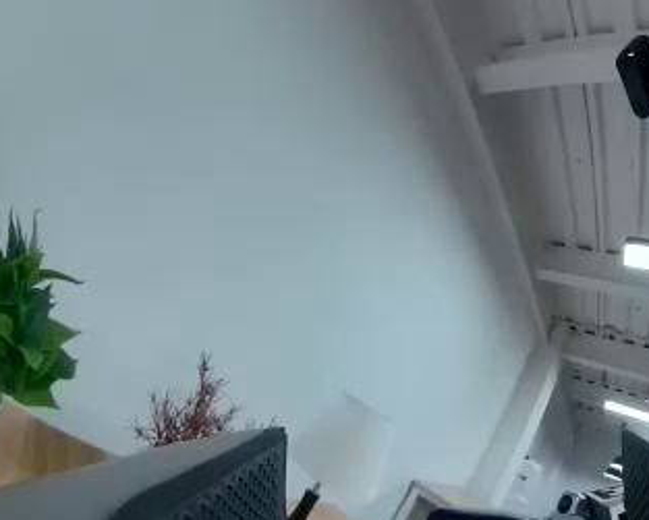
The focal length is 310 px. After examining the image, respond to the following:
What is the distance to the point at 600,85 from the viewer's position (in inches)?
40.65

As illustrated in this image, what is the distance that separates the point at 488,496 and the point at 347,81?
3104 millimetres

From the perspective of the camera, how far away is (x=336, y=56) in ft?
3.791

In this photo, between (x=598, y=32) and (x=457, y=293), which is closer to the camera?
(x=598, y=32)

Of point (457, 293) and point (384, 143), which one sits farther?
point (457, 293)

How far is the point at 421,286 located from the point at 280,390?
846 mm

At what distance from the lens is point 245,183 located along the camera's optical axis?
1099 mm

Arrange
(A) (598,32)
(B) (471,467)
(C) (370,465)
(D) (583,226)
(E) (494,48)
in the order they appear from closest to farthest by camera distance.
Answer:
1. (C) (370,465)
2. (A) (598,32)
3. (E) (494,48)
4. (D) (583,226)
5. (B) (471,467)

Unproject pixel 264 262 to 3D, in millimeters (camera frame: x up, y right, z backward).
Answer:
(-7, -213, -1169)

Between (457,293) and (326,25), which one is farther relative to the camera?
(457,293)

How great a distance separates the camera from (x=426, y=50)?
1.330 metres

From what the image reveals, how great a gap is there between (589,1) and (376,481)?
78.25 inches

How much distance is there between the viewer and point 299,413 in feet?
4.265

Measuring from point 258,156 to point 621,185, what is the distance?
195.4cm

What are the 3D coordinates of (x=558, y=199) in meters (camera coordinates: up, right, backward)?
(0.446, 1.568, -1.717)

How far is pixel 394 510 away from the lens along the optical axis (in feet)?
5.533

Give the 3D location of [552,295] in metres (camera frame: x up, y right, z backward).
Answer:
(-0.347, 2.130, -2.421)

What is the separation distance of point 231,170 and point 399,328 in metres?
1.033

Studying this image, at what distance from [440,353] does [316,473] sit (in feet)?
4.505

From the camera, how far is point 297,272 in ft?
4.047

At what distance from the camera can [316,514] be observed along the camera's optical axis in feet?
2.642

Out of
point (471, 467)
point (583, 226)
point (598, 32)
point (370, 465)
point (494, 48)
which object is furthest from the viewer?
point (471, 467)

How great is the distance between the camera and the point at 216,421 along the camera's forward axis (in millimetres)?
545
